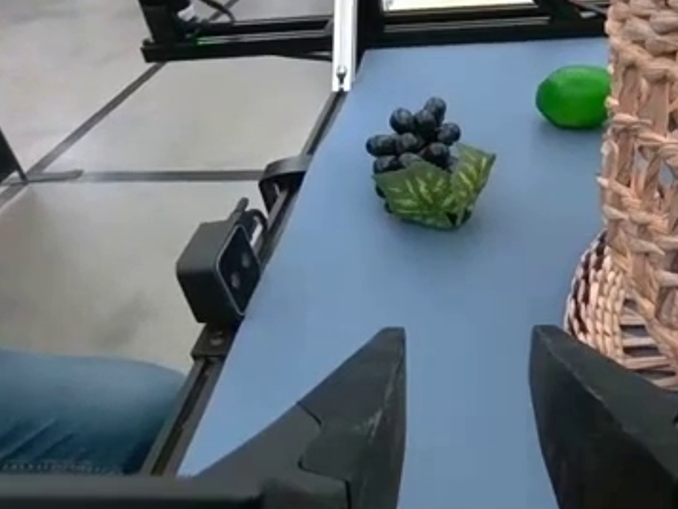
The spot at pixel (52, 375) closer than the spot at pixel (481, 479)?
no
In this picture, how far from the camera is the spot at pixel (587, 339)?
30.8cm
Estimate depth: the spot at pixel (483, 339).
32.9cm
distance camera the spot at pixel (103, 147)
249.9cm
